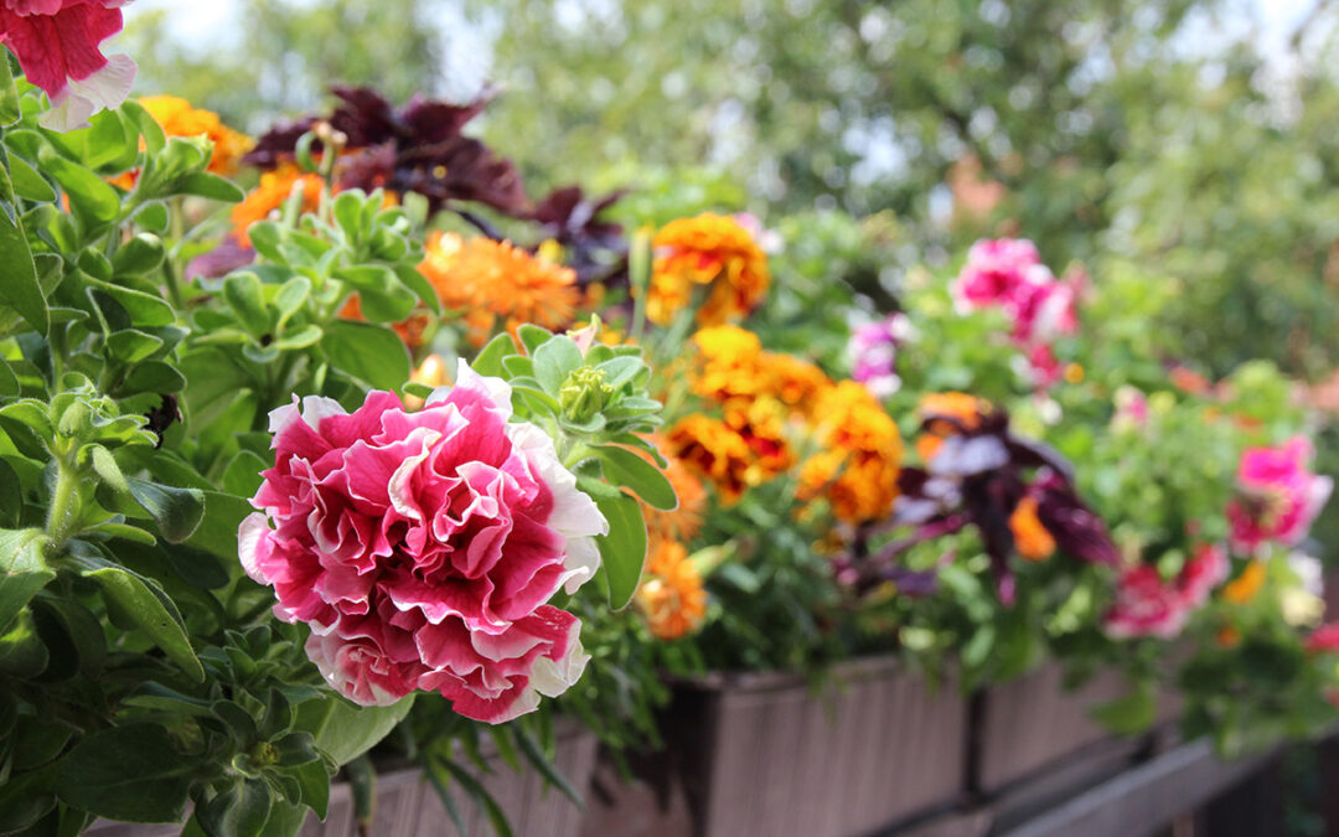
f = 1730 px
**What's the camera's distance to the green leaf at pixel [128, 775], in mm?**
383 mm or so.

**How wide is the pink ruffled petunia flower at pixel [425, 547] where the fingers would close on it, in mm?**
I'd put it at 86 mm.

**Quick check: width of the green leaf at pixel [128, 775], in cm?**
Looks like 2.2 cm.

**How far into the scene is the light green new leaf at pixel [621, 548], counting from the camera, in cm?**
I'd estimate 42.1 cm.

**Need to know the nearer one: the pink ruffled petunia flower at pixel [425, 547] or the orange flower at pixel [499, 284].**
The pink ruffled petunia flower is nearer.

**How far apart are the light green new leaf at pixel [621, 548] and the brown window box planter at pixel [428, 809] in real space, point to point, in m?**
It's about 0.134 m.

